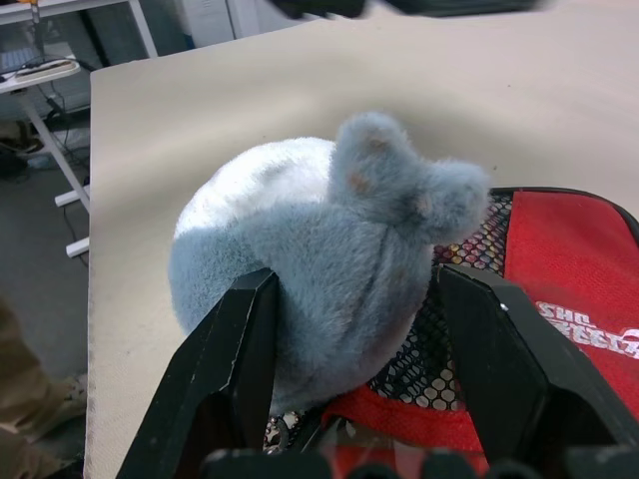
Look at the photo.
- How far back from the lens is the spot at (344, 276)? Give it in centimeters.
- From the lens, the spot at (344, 276) is about 8.5 cm away.
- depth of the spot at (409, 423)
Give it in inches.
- The estimated depth of the spot at (409, 423) from the camera is 4.4 in.
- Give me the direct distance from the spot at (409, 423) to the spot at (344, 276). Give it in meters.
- Measured point to point, the spot at (409, 423) and the spot at (344, 276) are 0.056 m apart.
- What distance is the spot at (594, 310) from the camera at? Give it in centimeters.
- From the viewpoint of this photo, the spot at (594, 310) is 13.1 cm away.
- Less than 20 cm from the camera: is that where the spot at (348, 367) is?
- Yes.
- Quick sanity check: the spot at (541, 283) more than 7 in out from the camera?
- No.
